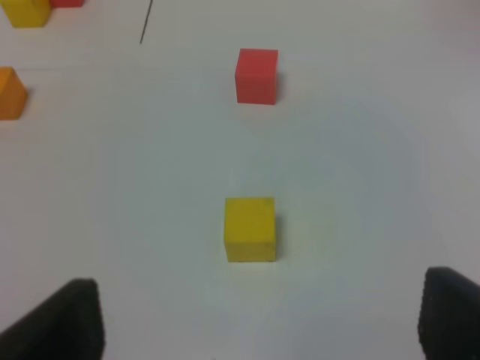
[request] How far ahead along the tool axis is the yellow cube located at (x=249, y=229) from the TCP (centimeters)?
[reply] 21.1
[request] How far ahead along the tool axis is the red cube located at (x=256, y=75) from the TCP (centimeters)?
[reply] 36.2
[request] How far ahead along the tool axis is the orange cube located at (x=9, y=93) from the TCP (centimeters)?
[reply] 37.8
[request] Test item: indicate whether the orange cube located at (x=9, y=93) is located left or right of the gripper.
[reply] left
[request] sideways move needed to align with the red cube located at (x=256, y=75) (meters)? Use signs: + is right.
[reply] 0.024
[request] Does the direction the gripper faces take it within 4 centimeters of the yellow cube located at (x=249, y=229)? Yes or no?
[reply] no
